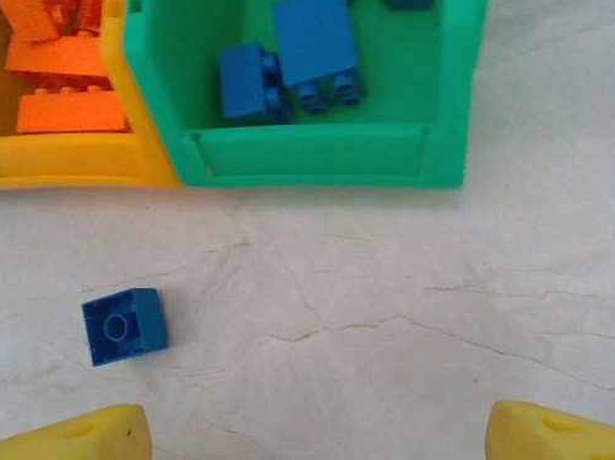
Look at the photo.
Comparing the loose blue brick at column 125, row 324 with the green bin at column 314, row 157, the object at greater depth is the loose blue brick.
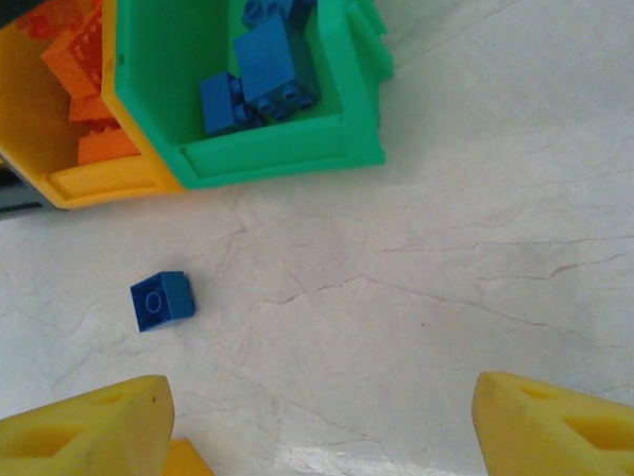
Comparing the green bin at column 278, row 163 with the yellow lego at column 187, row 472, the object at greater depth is the yellow lego.
